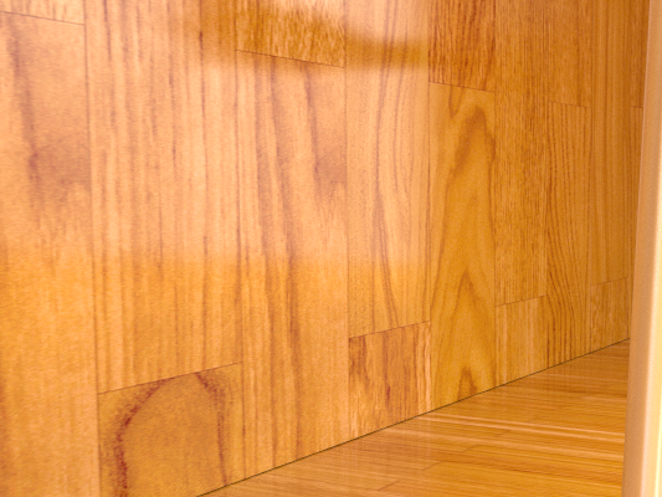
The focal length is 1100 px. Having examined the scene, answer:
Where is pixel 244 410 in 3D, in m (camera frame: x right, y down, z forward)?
(-0.05, 0.10, 0.67)

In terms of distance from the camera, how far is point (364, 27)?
0.77 m

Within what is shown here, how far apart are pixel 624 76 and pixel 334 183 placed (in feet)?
1.95

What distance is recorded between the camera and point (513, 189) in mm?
984

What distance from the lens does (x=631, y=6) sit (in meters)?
1.24

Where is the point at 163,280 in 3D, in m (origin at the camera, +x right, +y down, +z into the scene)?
(-0.09, 0.02, 0.61)

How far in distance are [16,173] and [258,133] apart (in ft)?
0.61

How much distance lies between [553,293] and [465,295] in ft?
0.62

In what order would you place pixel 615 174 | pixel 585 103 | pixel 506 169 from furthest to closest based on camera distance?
pixel 615 174 > pixel 585 103 > pixel 506 169

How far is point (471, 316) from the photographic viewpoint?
0.92 meters

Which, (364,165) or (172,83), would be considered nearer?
(172,83)

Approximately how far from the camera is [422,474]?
0.67 m

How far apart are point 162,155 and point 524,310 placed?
50 cm

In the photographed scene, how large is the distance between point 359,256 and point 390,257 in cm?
4

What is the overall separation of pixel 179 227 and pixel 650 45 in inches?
14.7

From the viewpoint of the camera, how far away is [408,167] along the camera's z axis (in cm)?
83

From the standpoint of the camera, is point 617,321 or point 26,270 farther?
point 617,321

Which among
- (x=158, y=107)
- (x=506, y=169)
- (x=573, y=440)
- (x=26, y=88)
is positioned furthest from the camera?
(x=506, y=169)

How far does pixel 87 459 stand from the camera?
1.85ft

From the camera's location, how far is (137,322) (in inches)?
23.3

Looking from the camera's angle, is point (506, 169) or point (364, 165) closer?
point (364, 165)

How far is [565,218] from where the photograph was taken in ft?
3.57

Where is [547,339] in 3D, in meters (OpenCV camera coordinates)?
(0.21, 0.09, 1.06)
